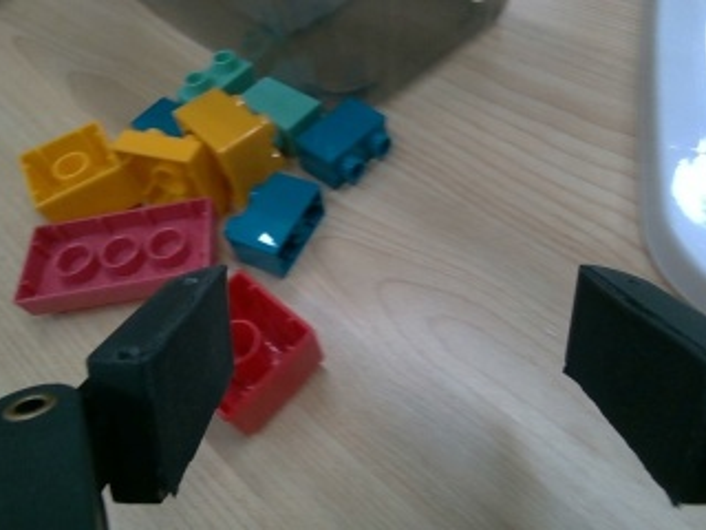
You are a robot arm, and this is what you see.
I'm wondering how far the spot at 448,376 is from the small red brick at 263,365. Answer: 0.05 m
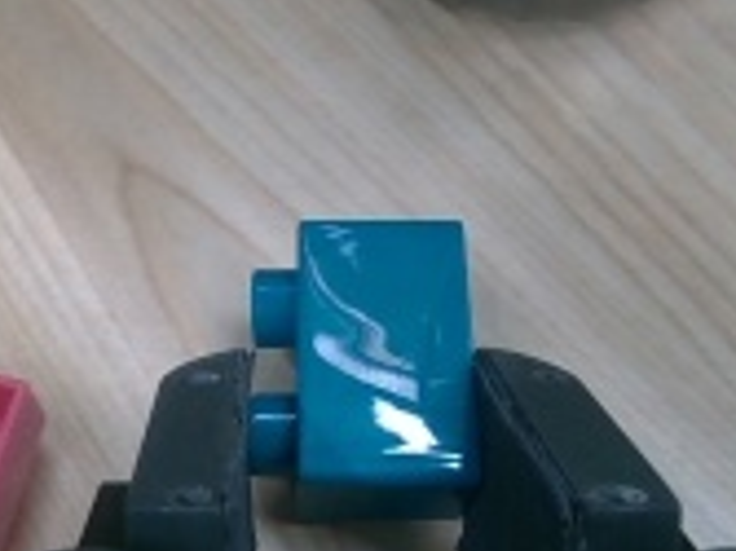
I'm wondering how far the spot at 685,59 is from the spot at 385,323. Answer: 0.08 m
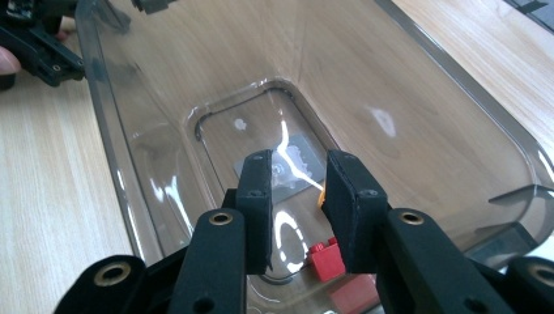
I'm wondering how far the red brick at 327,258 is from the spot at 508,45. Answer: 0.32 m
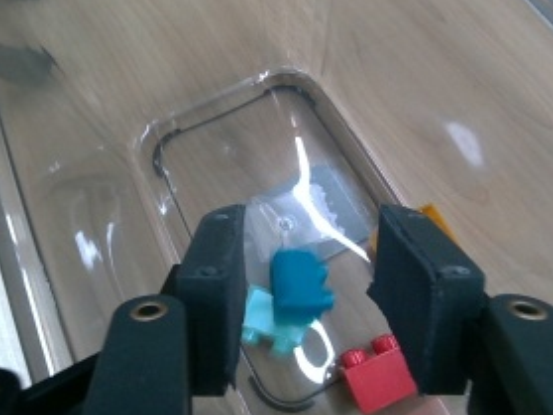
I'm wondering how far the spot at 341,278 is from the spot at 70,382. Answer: 0.17 m
